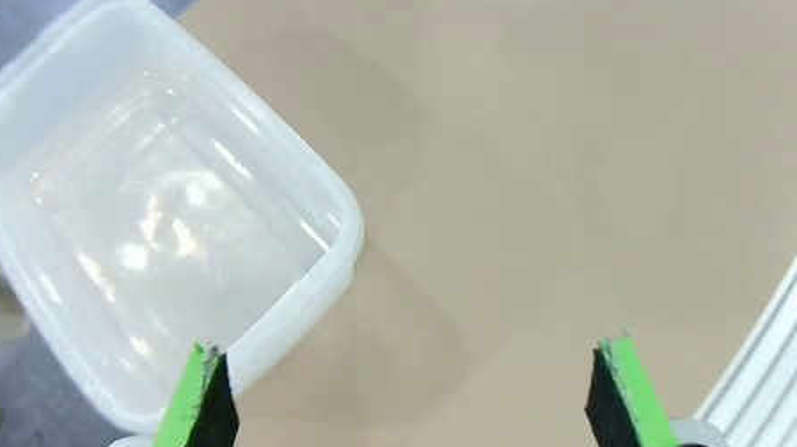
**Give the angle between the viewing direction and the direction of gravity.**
22°

